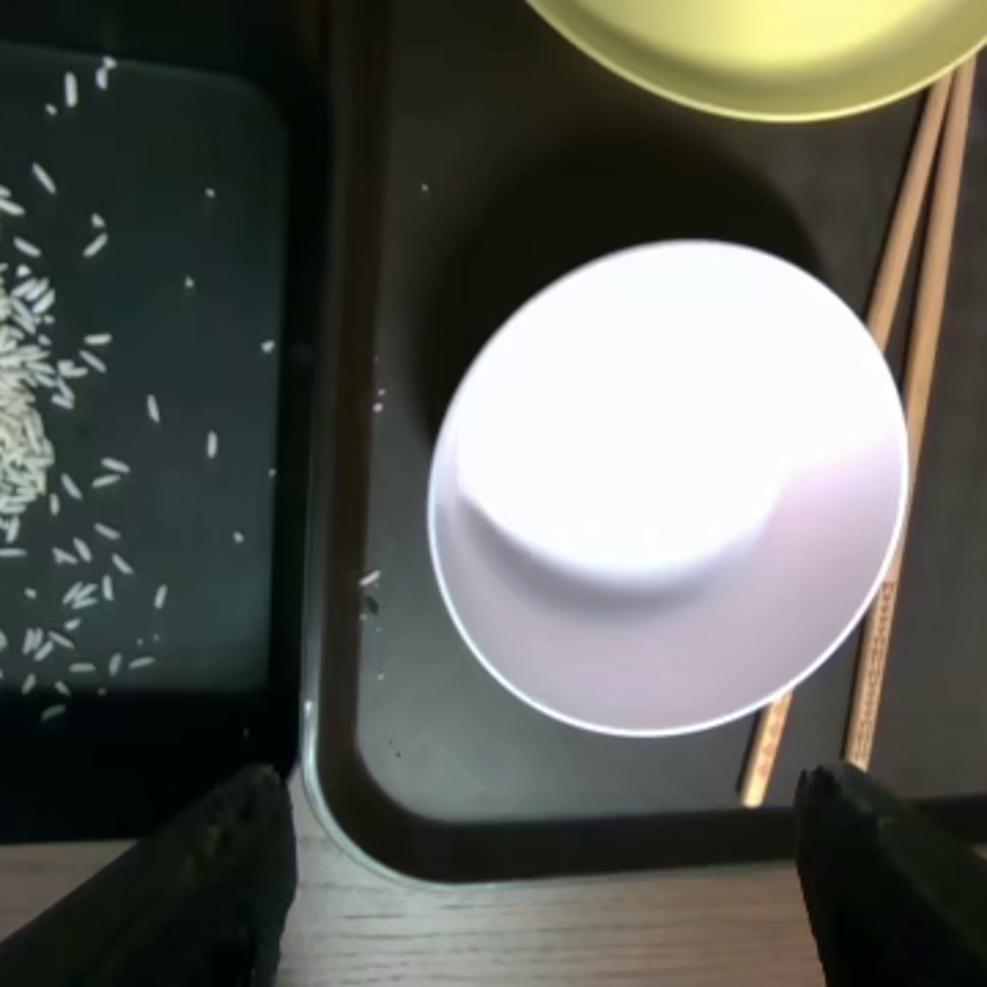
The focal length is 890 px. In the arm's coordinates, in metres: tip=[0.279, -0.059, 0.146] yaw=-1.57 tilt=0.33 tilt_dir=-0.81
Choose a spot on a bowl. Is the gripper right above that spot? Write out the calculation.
Bowl: at (670, 478)
Where the gripper would land: (396, 493)
Error right in the picture ≈ 0.076 m
Error up in the picture ≈ 0.002 m
Picture right, in the arm's axes = (cos(yaw), sin(yaw)) = (cos(-1.57), sin(-1.57)) = (0.001, -1.000)
Picture up, in the arm's axes = (-sin(yaw), cos(yaw)) = (1.000, 0.001)
Move = error right × picture right + error up × picture up = 0.076 × (0.001, -1.000) + 0.002 × (1.000, 0.001) = (0.002, -0.076) m
New position = tip + move = (0.279, -0.059) + (0.002, -0.076) = (0.281, -0.135) m
Distance to move = √(0.002² + (-0.076)²) = 0.076 m
Lined up (within 0.02 m)? 0.076 ≥ 0.02, so no
